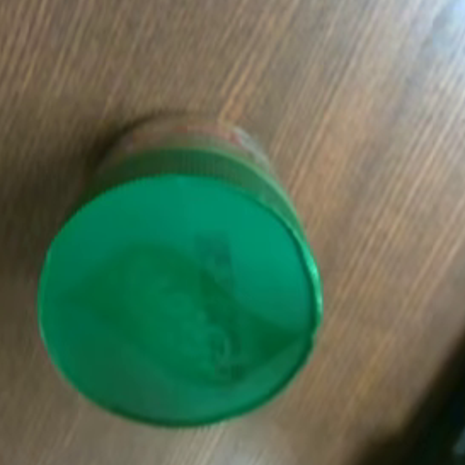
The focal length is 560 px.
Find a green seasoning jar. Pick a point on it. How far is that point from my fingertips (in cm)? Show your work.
Where the fingertips would meet: at (208, 409), depth ~ 9.5 cm
Green seasoning jar: at (177, 298), depth ~ 12.5 cm
Ahead = object depth - fingertip depth = 12.5 - 9.5 = 3.0 cm
Right of the fingertips ~ -0.7 cm
Down from the fingertips ~ -1.4 cm
Straight-line distance = sqrt(ahead**2 + right**2 + down**2) = sqrt(3.0**2 + (-0.7)**2 + (-1.4)**2) = 3.4 cm
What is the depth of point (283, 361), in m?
0.13
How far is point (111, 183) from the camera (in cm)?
12.0
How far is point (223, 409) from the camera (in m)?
0.14
